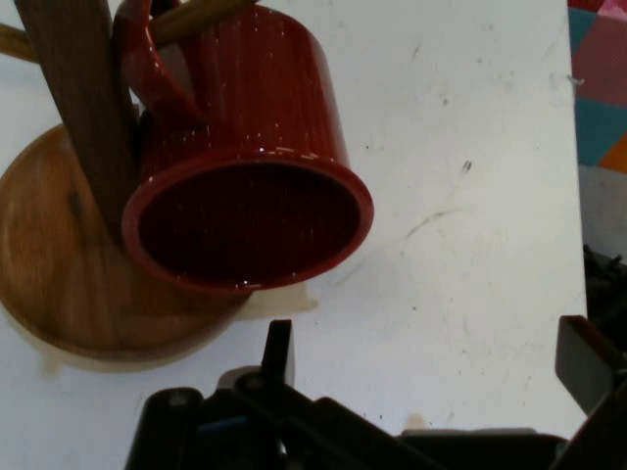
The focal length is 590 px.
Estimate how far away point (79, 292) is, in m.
0.289
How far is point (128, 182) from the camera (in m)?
0.247
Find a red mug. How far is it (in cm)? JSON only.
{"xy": [249, 201], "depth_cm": 28.7}
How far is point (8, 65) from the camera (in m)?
0.366
